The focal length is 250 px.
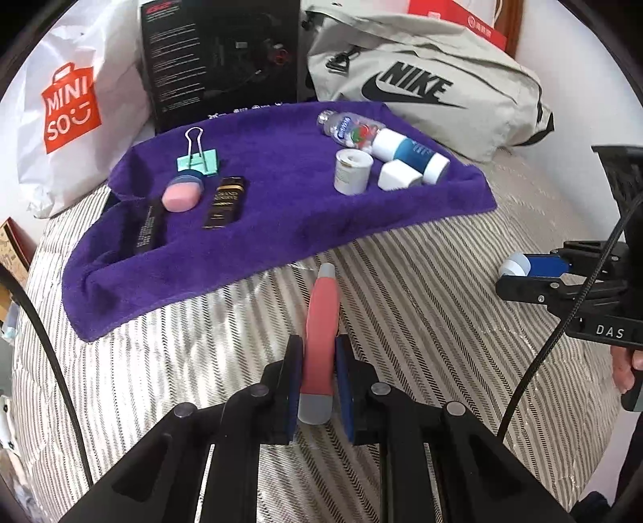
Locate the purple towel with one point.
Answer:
(281, 201)

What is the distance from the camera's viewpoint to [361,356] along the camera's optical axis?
5.15 inches

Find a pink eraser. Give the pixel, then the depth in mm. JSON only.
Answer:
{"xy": [182, 194], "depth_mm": 171}

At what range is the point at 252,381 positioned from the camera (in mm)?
120

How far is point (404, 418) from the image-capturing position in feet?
0.20

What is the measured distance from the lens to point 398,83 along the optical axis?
23.7cm

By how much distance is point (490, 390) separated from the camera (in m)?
0.12

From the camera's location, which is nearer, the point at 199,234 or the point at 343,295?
the point at 199,234

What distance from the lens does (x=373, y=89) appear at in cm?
25.6

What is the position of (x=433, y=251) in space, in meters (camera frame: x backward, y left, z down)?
(-0.175, -0.089, -0.021)

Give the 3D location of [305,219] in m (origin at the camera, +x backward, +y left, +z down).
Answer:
(-0.139, 0.007, -0.034)

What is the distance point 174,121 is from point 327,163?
236 millimetres

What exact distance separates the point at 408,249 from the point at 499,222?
13.3 centimetres

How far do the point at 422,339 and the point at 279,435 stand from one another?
0.343 feet

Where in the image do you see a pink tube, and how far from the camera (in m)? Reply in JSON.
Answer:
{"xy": [320, 322], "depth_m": 0.126}

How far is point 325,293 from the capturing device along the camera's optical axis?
0.14 meters

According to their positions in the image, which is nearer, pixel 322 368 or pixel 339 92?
pixel 322 368

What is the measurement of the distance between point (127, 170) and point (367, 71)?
12.62 inches

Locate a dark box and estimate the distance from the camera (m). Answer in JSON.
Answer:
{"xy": [225, 201], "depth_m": 0.174}

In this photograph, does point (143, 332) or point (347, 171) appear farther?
point (347, 171)

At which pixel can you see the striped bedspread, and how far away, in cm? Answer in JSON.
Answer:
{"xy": [442, 282], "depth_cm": 16.0}

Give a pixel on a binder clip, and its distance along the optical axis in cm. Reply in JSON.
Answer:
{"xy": [197, 159], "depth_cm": 20.0}

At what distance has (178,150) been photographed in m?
0.22
